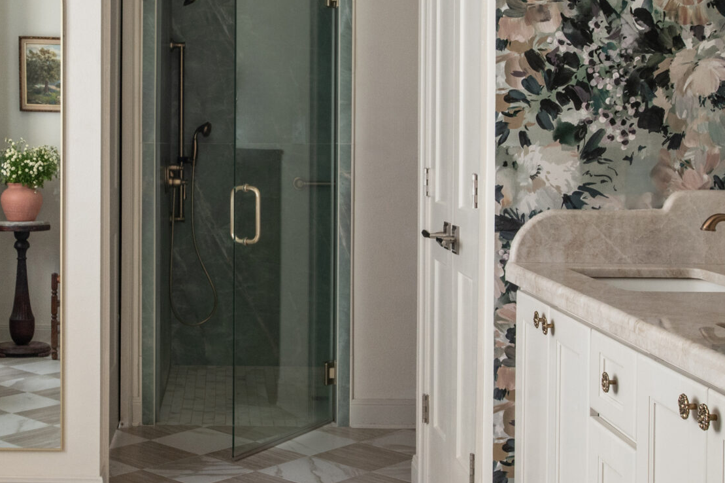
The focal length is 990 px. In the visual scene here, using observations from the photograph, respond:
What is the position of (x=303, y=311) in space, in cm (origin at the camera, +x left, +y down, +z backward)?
(26, 28, -419)

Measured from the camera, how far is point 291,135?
4037 mm

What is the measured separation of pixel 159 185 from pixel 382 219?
3.24 ft

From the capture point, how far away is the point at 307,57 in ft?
13.3

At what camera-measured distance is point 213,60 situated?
513cm

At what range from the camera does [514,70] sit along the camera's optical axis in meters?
2.44

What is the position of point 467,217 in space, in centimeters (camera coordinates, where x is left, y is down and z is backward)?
(-29, -7, -287)

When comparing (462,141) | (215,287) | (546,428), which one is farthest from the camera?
(215,287)

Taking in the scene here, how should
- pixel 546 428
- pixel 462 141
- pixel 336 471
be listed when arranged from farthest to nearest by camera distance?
pixel 336 471
pixel 462 141
pixel 546 428

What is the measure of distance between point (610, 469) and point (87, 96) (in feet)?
6.57

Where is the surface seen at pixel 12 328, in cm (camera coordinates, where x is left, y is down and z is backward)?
(115, 29, -320)

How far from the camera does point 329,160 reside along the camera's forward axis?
13.9 feet

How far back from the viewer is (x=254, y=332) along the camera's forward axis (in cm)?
406

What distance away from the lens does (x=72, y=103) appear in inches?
124

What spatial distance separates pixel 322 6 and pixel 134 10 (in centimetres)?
80

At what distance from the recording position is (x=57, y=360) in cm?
323

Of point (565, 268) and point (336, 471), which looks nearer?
point (565, 268)

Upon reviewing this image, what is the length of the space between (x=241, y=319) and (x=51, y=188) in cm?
109

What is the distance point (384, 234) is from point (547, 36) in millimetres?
1993

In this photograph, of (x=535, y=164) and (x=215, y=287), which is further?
(x=215, y=287)

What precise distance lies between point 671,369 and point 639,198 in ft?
3.09

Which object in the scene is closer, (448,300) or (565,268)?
(565,268)

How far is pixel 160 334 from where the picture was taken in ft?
14.4
